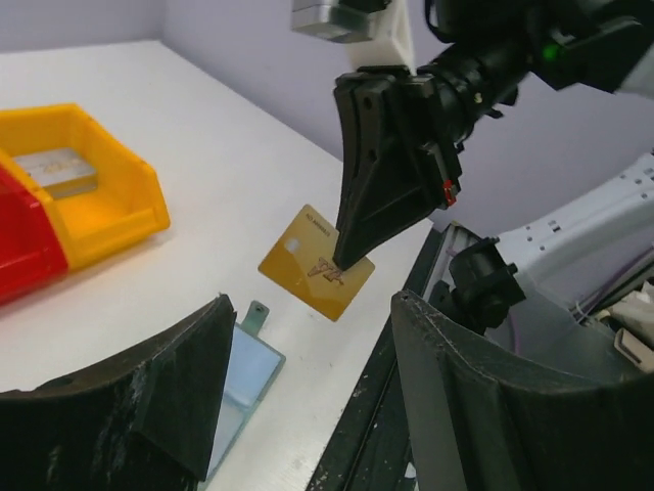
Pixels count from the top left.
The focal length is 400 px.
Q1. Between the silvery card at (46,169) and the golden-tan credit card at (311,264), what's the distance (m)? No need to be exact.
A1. 0.37

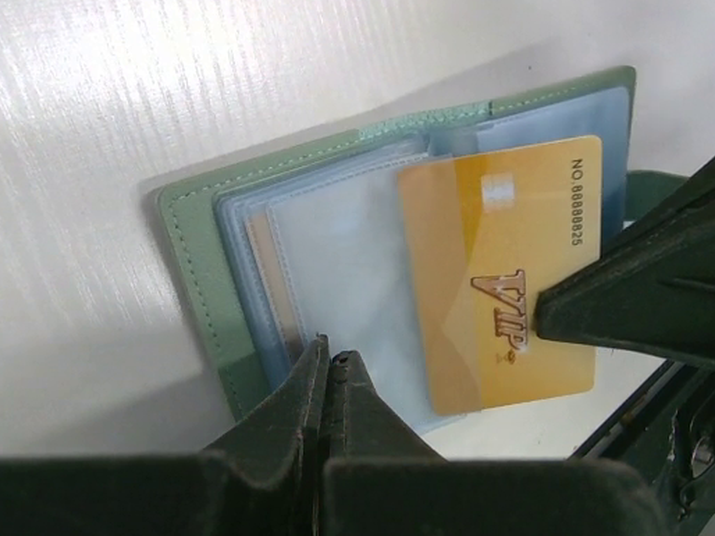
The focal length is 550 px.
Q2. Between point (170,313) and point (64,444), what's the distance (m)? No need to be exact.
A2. 0.04

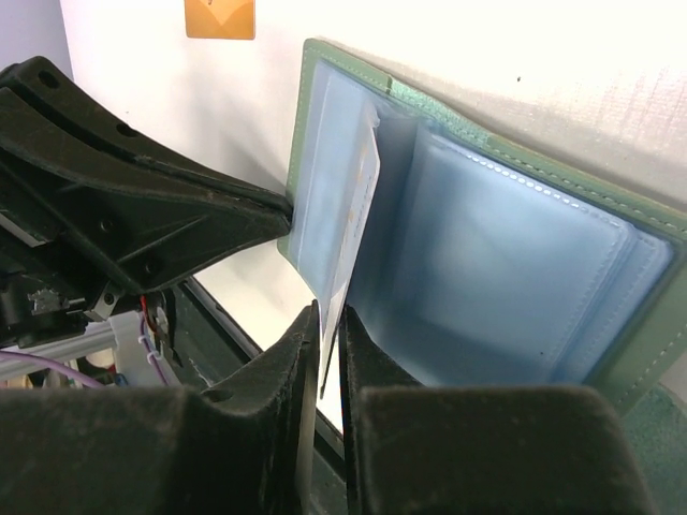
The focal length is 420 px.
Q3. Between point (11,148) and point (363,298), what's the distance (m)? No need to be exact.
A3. 0.14

